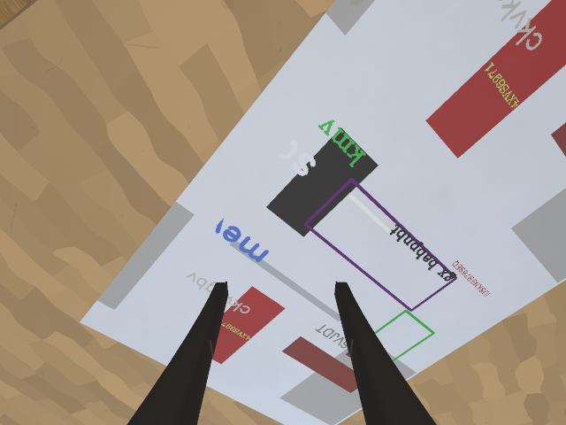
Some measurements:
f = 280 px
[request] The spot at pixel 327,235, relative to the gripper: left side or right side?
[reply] right
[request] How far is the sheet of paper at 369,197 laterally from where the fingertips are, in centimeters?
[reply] right: 4.6 centimeters
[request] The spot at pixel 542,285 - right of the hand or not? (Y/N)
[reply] Y
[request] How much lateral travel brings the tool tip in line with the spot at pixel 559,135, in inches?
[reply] right: 5.3 inches
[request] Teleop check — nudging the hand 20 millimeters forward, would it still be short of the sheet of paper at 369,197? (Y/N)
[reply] Y
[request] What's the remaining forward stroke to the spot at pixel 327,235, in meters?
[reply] approximately 0.051 meters
